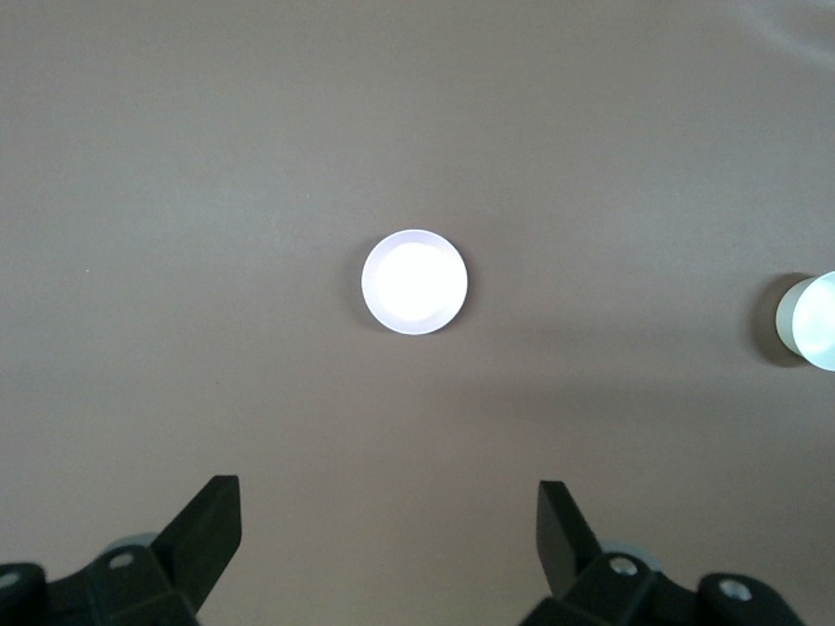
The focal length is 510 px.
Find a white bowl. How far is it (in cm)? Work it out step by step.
Location: (412, 273)
Endpoints: (362, 282), (466, 282)
Size in the image = 466 − 362 = 104 px
True size ≈ 12.2 cm
Distance = focal length × true size / size in the image = 510 × 12.2 / 104 = 59.8 cm
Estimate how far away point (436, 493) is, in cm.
63.6
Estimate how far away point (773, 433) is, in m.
0.629
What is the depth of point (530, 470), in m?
0.633
